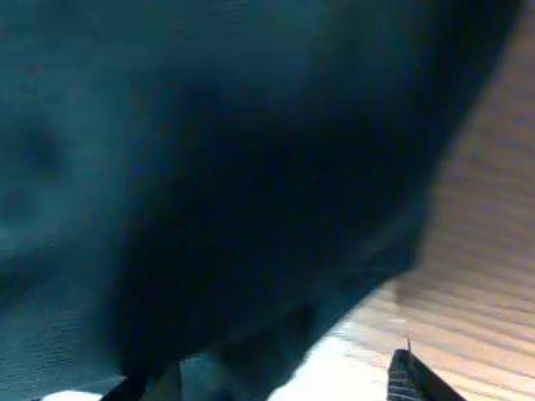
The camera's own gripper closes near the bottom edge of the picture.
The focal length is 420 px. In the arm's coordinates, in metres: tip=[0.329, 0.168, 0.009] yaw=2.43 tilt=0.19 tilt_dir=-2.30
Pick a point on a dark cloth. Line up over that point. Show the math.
Dark cloth: at (157, 160)
Spot straight below the gripper: (284, 344)
Offset right in the image ≈ -0.029 m
Offset up in the image ≈ 0.049 m
Image right, in the arm's axes = (cos(yaw), sin(yaw)) = (cos(2.43), sin(2.43)) = (-0.757, 0.653)
Image up, in the arm's axes = (-sin(yaw), cos(yaw)) = (-0.653, -0.757)
Move = offset right * image right + offset up * image up = -0.029 * (-0.757, 0.653) + 0.049 * (-0.653, -0.757) = (-0.010, -0.056) m
Target = tip + move = (0.329, 0.168) + (-0.010, -0.056) = (0.319, 0.112) m
Length of the move = sqrt((-0.010)^2 + (-0.056)^2) = 0.057 m
Lined up before the move (within 0.02 m)? 0.057 >= 0.02, so no
